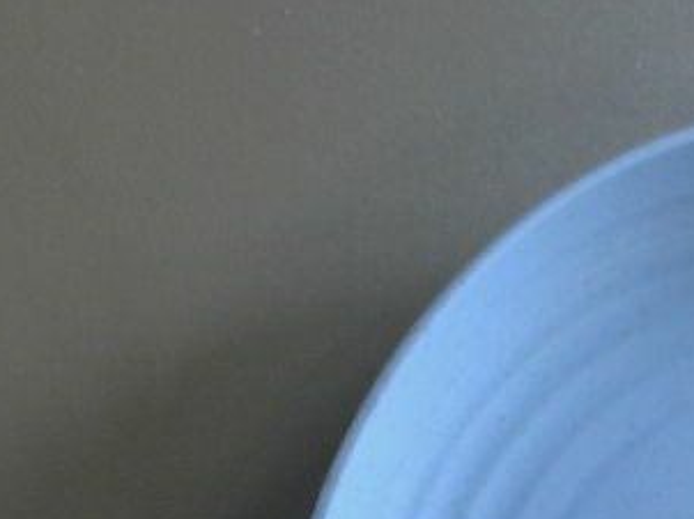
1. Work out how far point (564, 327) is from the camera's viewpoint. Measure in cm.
19.1 centimeters
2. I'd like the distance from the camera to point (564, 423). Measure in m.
0.194 meters
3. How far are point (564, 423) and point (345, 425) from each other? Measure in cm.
3.9 centimeters
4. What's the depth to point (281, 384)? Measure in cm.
19.1 centimeters
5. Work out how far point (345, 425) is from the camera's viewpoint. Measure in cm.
19.2 centimeters
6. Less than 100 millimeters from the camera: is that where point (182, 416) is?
No
